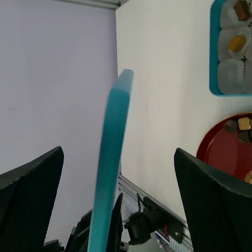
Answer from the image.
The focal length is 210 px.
[request] What's the distance from my viewpoint to the red plate at 216,152?
Options: 483 millimetres | 886 millimetres
[reply] 483 millimetres
[request] How far away from the viewer does the box at 213,63 sit?
Options: 414 millimetres | 697 millimetres | 1972 millimetres | 1172 millimetres
[reply] 414 millimetres
[request] Distance of the surface at 150,122 from the lens?
Options: 2094 millimetres | 1206 millimetres | 695 millimetres | 3634 millimetres
[reply] 695 millimetres
[request] i need the depth for the surface at 85,232
Options: 250 millimetres | 152 millimetres
[reply] 250 millimetres
[request] Tell me: the surface at 196,138 or the surface at 90,89, which is nearer the camera?
Options: the surface at 196,138 | the surface at 90,89
[reply] the surface at 196,138
[request] Given 70 millimetres, is the surface at 37,159 nearer the camera than that?
Options: No | Yes
[reply] No
[request] Does the surface at 65,147 fall at a range of less than 1000 millimetres from the camera?
Options: Yes | No
[reply] Yes
[request] Depth of the surface at 221,106 from the viewer?
Options: 458 millimetres | 272 millimetres | 162 millimetres
[reply] 458 millimetres
